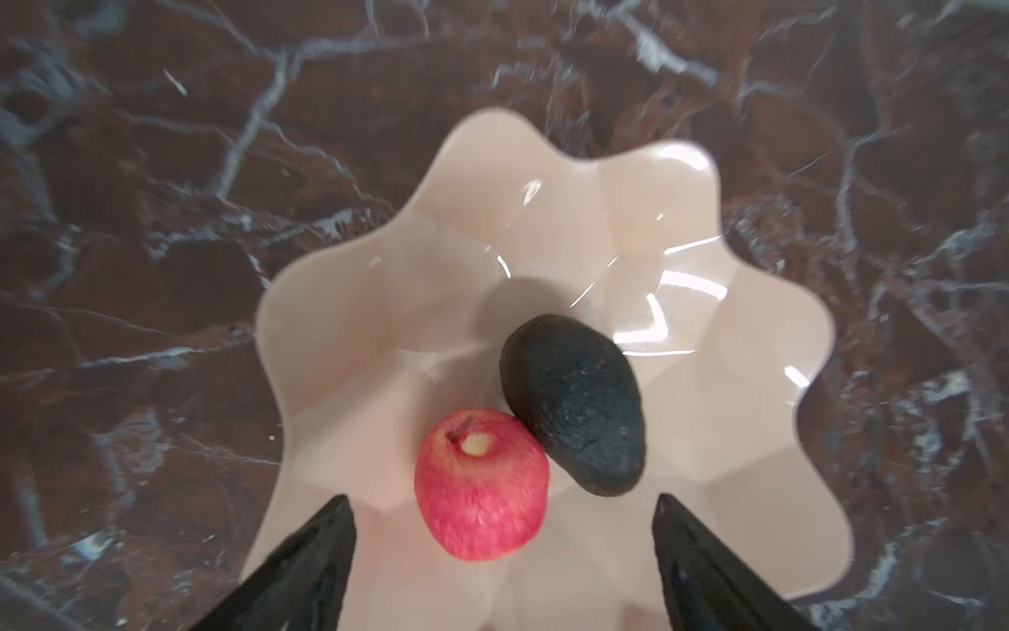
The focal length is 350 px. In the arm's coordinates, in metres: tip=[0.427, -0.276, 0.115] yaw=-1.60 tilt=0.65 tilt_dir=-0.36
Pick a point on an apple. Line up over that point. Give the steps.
Apple: pixel (481, 486)
Where the gripper would land: (474, 477)
Gap right in the image ≈ 0.002 m
Gap up in the image ≈ -0.003 m
Image right, in the arm's axes = (cos(yaw), sin(yaw)) = (cos(-1.60), sin(-1.60)) = (-0.029, -1.000)
Image up, in the arm's axes = (-sin(yaw), cos(yaw)) = (1.000, -0.029)
Move = gap right · image right + gap up · image up = 0.002 · (-0.029, -1.000) + (-0.003) · (1.000, -0.029) = (-0.003, -0.002) m
Goal = tip + move = (0.427, -0.276) + (-0.003, -0.002) = (0.424, -0.278) m
Length of the move = √((-0.003)² + (-0.002)²) = 0.004 m
Lined up to begin with (within 0.02 m)? 0.004 < 0.02, so yes
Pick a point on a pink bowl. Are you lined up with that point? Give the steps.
Pink bowl: pixel (491, 219)
Where the gripper would land: (474, 477)
Gap right in the image ≈ 0.010 m
Gap up in the image ≈ 0.101 m
Image right, in the arm's axes = (cos(yaw), sin(yaw)) = (cos(-1.60), sin(-1.60)) = (-0.029, -1.000)
Image up, in the arm's axes = (-sin(yaw), cos(yaw)) = (1.000, -0.029)
Move = gap right · image right + gap up · image up = 0.010 · (-0.029, -1.000) + 0.101 · (1.000, -0.029) = (0.101, -0.013) m
Goal = tip + move = (0.427, -0.276) + (0.101, -0.013) = (0.528, -0.289) m
Length of the move = √(0.101² + (-0.013)²) = 0.102 m
Lined up (within 0.02 m)? 0.102 ≥ 0.02, so no
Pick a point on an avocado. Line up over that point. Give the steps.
Avocado: pixel (574, 404)
Where the gripper would land: (474, 477)
Gap right in the image ≈ 0.041 m
Gap up in the image ≈ 0.023 m
Image right, in the arm's axes = (cos(yaw), sin(yaw)) = (cos(-1.60), sin(-1.60)) = (-0.029, -1.000)
Image up, in the arm's axes = (-sin(yaw), cos(yaw)) = (1.000, -0.029)
Move = gap right · image right + gap up · image up = 0.041 · (-0.029, -1.000) + 0.023 · (1.000, -0.029) = (0.022, -0.042) m
Goal = tip + move = (0.427, -0.276) + (0.022, -0.042) = (0.449, -0.318) m
Length of the move = √(0.022² + (-0.042)²) = 0.047 m
Lined up to begin with (within 0.02 m)? 0.047 ≥ 0.02, so no
